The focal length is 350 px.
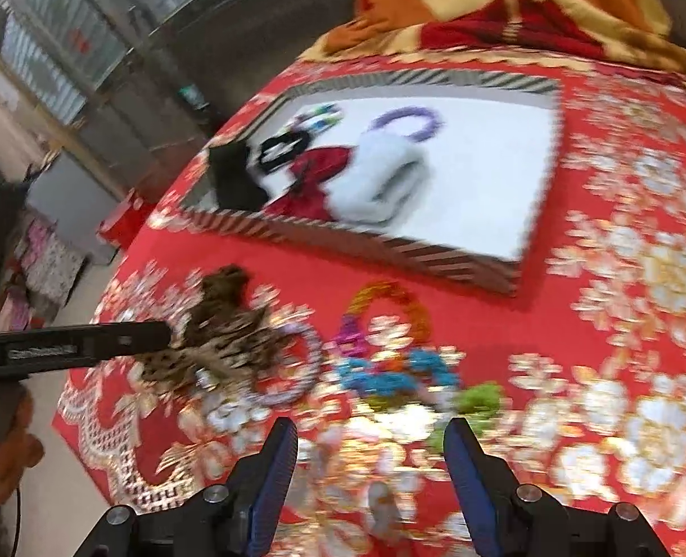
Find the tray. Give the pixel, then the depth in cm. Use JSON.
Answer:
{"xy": [417, 254], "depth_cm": 19.5}

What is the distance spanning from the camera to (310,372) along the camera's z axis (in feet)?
0.684

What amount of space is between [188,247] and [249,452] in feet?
0.788

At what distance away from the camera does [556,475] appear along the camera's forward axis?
0.124 m

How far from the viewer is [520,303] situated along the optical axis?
18.2 cm

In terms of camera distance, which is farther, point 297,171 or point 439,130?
point 297,171

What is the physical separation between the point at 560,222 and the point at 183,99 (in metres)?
1.348

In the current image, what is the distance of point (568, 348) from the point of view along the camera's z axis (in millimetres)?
156

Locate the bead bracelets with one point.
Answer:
(395,367)

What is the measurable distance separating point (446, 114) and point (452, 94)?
0.036 m

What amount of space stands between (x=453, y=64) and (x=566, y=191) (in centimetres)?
27.9

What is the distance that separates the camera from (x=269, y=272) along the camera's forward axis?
273 mm

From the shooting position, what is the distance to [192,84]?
1.104 metres

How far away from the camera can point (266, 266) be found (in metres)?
0.279

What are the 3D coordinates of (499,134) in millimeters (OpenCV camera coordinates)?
(133, -133, 266)

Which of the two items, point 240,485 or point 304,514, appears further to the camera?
point 304,514

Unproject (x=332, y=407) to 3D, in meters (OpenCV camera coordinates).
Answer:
(-0.007, 0.074, 0.191)

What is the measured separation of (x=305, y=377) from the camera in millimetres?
208

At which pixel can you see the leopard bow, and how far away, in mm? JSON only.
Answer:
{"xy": [231, 356], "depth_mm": 218}

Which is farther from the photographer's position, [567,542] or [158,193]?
[158,193]
